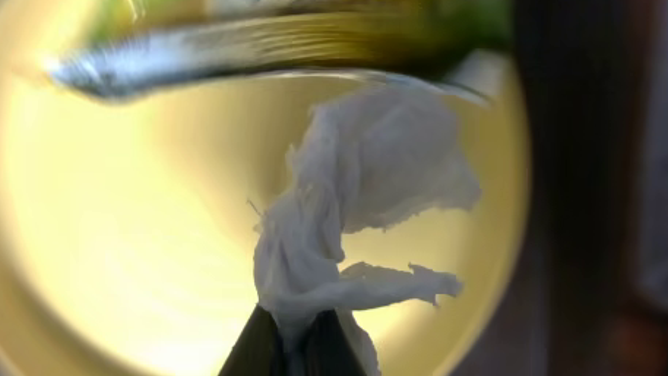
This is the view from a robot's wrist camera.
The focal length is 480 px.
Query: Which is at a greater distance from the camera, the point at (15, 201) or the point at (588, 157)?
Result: The point at (588, 157)
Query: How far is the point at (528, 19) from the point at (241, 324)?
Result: Roughly 14.6 cm
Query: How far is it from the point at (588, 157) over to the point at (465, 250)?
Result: Roughly 6.1 cm
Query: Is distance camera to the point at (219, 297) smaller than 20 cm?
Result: Yes
